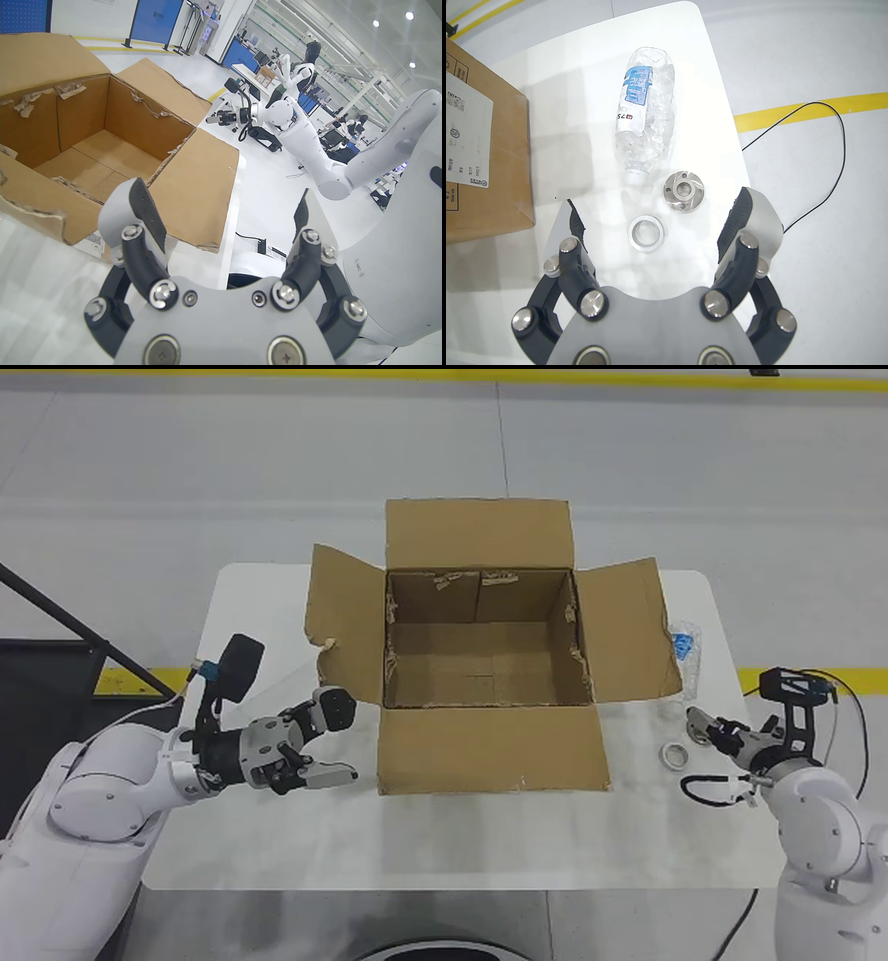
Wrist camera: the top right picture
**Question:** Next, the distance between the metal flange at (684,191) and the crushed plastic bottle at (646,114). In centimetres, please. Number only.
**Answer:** 11.5

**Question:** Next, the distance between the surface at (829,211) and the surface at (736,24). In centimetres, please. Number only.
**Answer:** 120.6

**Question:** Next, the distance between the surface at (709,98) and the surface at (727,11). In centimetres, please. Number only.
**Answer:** 128.9

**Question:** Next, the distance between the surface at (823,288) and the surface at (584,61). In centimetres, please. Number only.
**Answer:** 118.9

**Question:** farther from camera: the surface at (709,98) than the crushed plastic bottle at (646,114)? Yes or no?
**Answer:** Yes

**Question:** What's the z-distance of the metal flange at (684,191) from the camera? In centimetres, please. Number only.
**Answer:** 24.0

